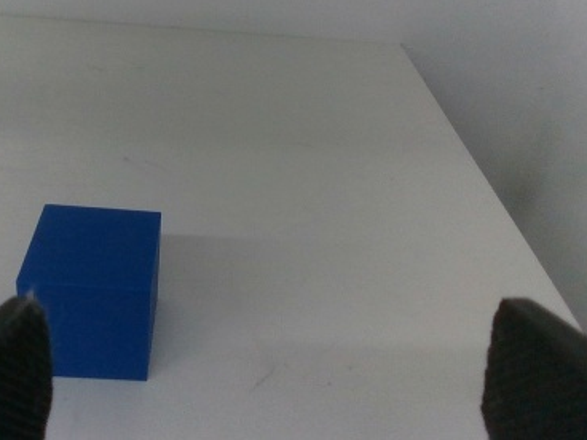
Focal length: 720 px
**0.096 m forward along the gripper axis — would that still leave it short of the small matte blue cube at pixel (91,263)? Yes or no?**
Yes.

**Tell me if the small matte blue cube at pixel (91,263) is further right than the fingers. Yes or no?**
No.

